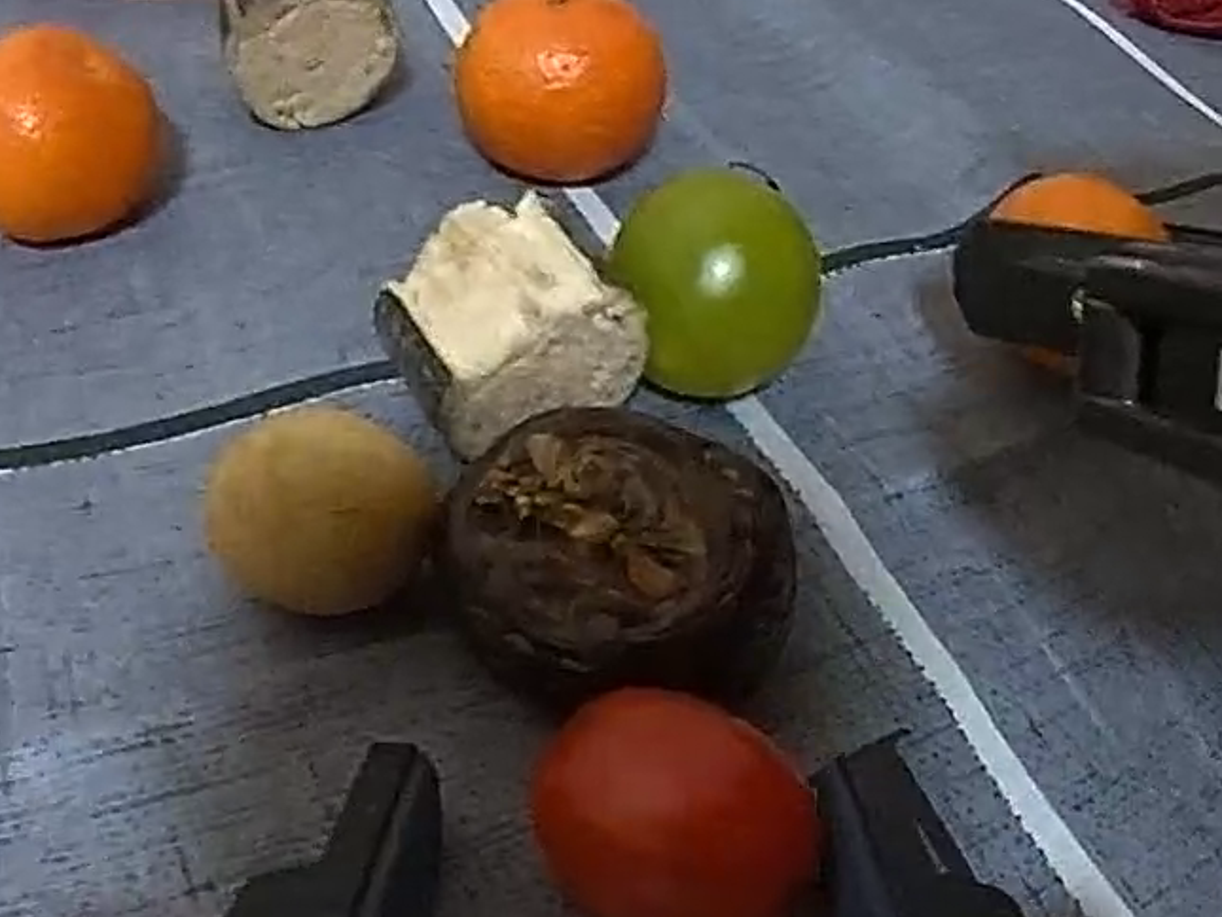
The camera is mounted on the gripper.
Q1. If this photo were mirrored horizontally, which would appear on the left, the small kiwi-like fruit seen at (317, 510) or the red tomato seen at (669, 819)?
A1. The red tomato.

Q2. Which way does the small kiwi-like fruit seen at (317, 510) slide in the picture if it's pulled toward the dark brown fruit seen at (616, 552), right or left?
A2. Right.

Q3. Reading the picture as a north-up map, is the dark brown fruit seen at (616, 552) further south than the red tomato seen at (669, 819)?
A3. No.

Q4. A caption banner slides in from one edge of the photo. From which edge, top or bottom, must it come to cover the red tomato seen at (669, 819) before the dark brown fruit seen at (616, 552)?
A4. Bottom.

